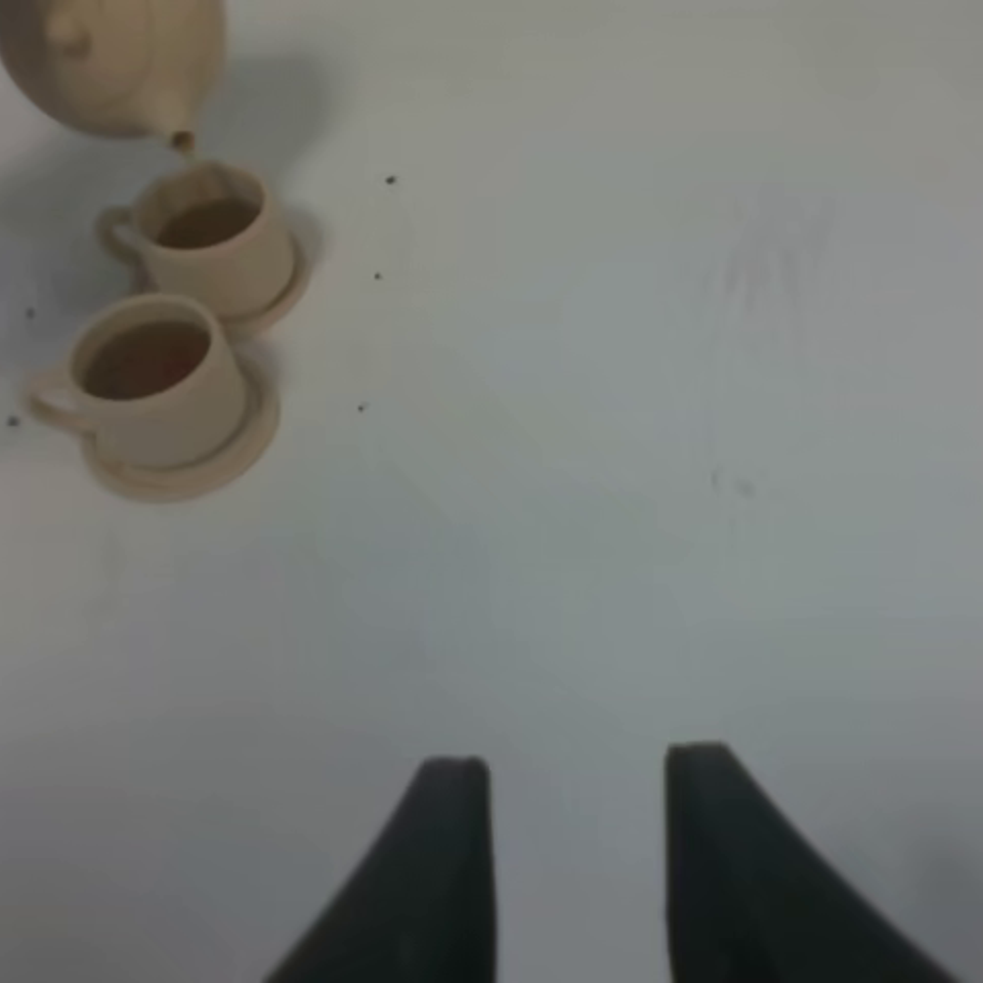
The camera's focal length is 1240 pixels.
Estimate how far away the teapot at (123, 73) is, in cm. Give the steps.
Physical size ≈ 7.0 cm
Endpoints: (9, 73), (216, 73)
Apparent size = 216 - 9 = 207 px
Distance from the camera = focal length × physical size / apparent size = 1240 × 7.0 / 207 = 41.9 cm
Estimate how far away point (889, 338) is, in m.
0.47
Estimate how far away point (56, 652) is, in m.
0.41
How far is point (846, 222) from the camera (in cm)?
50.9
